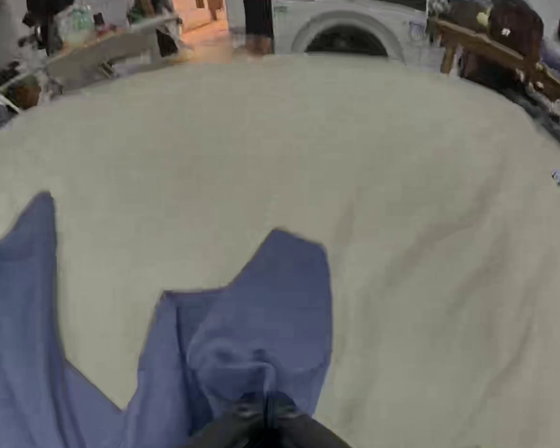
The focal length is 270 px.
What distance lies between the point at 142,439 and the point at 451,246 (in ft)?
0.83

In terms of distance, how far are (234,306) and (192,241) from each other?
8.5 centimetres

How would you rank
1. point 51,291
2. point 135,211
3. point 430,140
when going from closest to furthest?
point 51,291, point 135,211, point 430,140

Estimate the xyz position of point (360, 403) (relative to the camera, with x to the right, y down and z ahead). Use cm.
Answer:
(4.7, 9.6, 12.2)

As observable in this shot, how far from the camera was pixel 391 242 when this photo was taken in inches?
7.89

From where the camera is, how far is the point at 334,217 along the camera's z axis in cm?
21.9

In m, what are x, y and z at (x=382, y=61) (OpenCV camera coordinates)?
(0.318, -0.519, 0.725)

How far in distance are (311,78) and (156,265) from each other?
0.48 m

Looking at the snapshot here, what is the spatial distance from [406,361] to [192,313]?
0.13 metres

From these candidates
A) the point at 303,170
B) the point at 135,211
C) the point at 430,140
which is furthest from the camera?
the point at 430,140

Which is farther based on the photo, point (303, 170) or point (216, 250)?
point (303, 170)

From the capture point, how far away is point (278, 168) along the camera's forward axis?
26.9cm

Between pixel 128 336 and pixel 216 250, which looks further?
pixel 216 250

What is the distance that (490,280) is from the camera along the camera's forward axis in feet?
0.57

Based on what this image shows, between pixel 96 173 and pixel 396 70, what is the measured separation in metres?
0.74

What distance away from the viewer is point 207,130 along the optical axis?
0.34 metres

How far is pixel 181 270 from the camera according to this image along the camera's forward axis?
18.5 cm

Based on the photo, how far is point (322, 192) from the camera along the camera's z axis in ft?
0.79

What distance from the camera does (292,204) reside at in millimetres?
230

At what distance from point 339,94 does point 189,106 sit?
25.1 cm

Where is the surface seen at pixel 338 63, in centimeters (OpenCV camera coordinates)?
(15.2, -42.2, 63.1)

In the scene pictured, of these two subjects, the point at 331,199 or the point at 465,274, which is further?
the point at 331,199

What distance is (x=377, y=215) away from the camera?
22.1 cm
